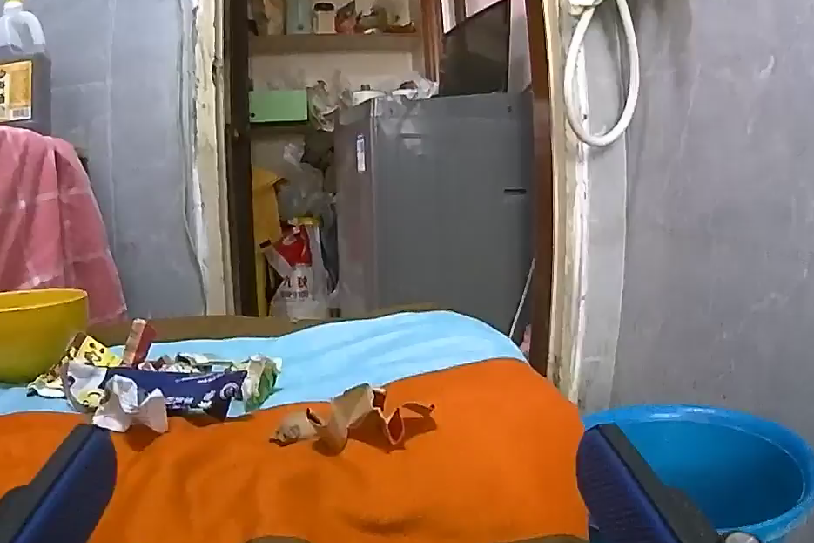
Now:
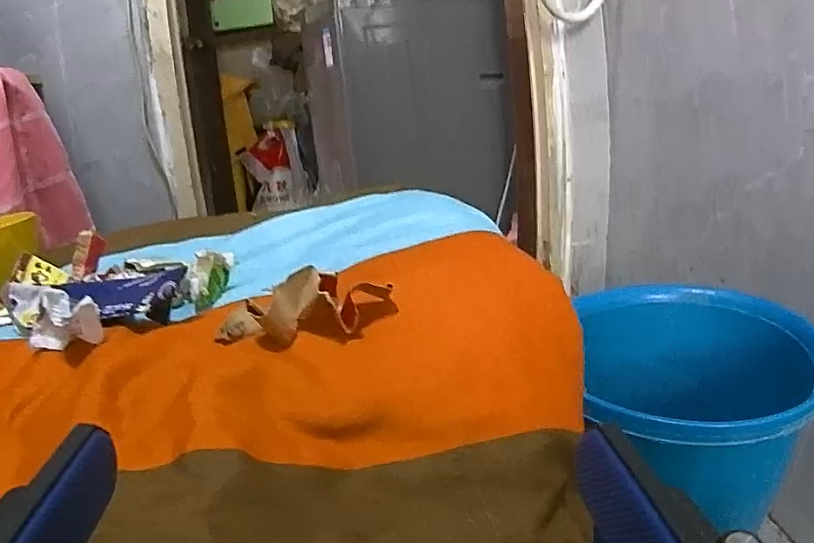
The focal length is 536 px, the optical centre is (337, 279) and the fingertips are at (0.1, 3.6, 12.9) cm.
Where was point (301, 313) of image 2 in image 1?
[352, 423]
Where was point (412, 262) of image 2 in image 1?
[448, 383]
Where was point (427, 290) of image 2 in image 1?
[462, 410]
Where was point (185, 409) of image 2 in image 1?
[251, 500]
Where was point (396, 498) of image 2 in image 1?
out of view
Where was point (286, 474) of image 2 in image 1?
out of view
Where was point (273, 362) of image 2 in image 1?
[326, 464]
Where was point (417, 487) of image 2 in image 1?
out of view
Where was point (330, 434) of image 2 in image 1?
[377, 529]
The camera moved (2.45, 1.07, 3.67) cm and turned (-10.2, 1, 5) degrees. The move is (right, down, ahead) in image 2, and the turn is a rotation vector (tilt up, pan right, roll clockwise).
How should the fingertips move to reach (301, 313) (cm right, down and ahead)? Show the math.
Match in image 1: (352, 423)
Lens distortion: small
Corrected for the turn = (352, 423) rotated by (10.2, -1, -5) degrees = (350, 323)
Disparity in x = 350 - 301 = 49 px
Pixels from centre = 350 - 337 = 13 px
Depth = (focal length * move right - pixels from centre * move ahead) / disparity = (536 * 2.45 - 13 * 3.67) / 49 = (1313.2 - 47.71) / 49 = 1265.49 / 49 = 25.8 cm
Right of the camera = (x - centre x) * depth / focal length = (301 - 337) * 25.8 / 536 = -1.7 cm
Down from the camera = (y - centre y) * depth / focal length = (313 - 279) * 25.8 / 536 = 1.6 cm
From the fingertips = (right, down, depth) - fingertips = (-1.7, 1.6, 25.8) - (0.1, 3.6, 12.9) = (-1.8, -2.0, 12.9) cm
If I closed now, would that point be between the fingertips? no
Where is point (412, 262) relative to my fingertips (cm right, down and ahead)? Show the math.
Match in image 1: (448, 383)
Lens distortion: too large to triangulate
Depth ~ 30.7 cm
Right of the camera = (x - centre x) * depth / focal length = (412 - 337) * 30.7 / 536 = 4.3 cm
Down from the camera = (y - centre y) * depth / focal length = (262 - 279) * 30.7 / 536 = -1.0 cm
From the fingertips = (right, down, depth) - fingertips = (4.3, -1.0, 30.7) - (0.1, 3.6, 12.9) = (4.2, -4.6, 17.8) cm
If I closed now, would that point be between the fingertips? no
